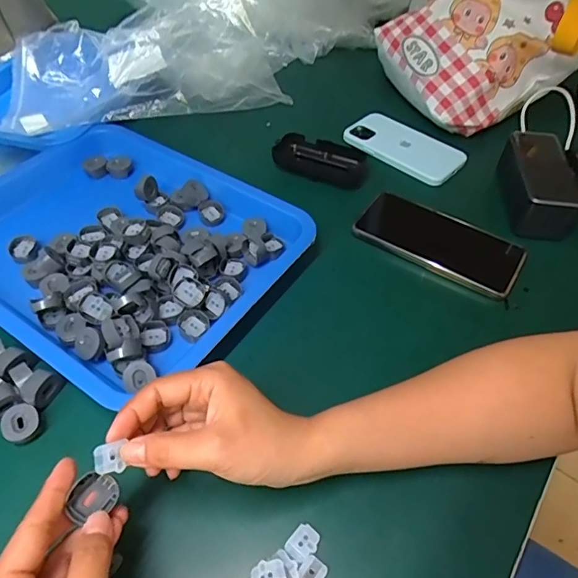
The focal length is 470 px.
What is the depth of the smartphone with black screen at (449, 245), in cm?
48.6
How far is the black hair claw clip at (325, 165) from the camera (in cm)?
56.6
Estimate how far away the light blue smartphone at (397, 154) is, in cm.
59.1
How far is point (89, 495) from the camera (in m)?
0.265
